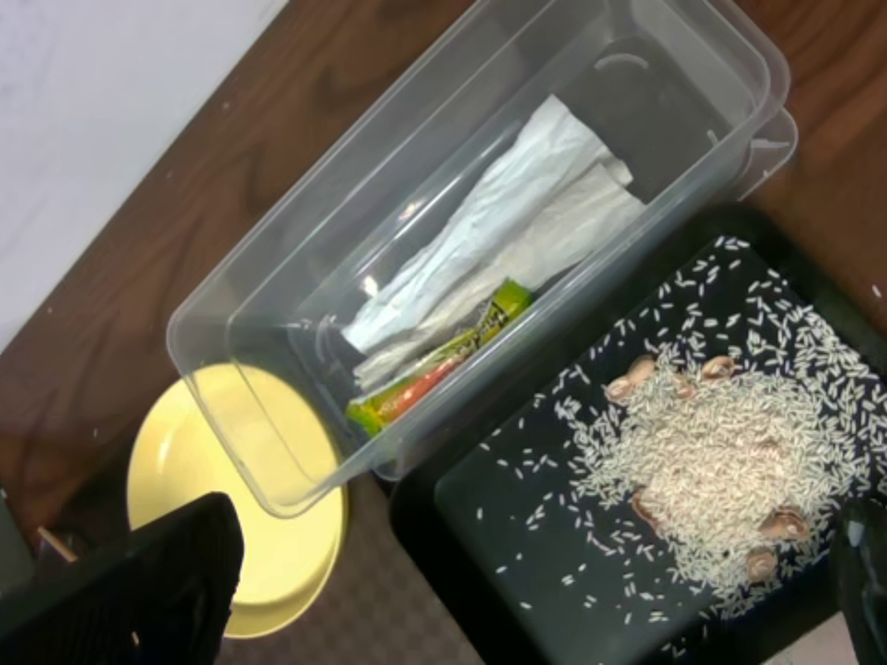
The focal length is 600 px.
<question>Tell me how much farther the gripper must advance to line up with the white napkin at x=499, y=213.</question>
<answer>28.4 cm.</answer>
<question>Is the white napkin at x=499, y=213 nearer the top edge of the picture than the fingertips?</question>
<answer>Yes.</answer>
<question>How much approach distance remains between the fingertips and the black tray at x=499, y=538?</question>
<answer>21.0 cm.</answer>
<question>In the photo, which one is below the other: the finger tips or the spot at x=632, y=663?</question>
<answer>The spot at x=632, y=663.</answer>
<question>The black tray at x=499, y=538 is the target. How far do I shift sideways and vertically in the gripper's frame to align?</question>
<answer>Left: 1.9 cm; down: 19.9 cm.</answer>
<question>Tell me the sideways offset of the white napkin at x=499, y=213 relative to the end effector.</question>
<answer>Left: 1.9 cm.</answer>
